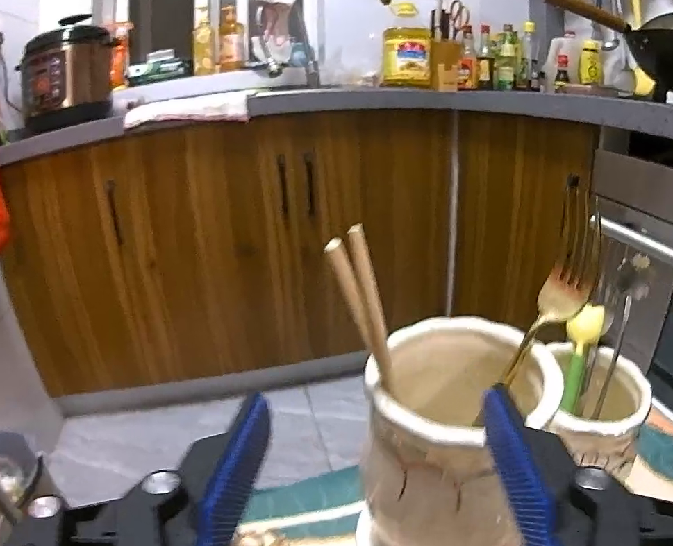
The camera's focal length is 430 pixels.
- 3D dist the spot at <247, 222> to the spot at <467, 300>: 59 centimeters
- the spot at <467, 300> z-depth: 109 centimeters
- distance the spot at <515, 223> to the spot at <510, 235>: 3 centimeters
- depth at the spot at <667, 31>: 48 centimeters
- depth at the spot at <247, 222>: 98 centimeters
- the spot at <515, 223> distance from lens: 83 centimeters
